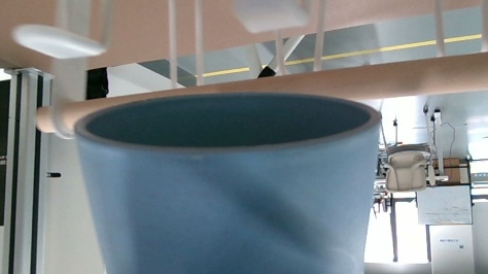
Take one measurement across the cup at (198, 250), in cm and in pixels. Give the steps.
Real span ≈ 6.9 cm
Endpoints: (102, 250), (363, 250)
Span in the image = 363 - 102 = 261 px
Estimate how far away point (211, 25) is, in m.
0.460
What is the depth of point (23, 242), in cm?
55.7
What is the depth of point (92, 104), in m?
0.186
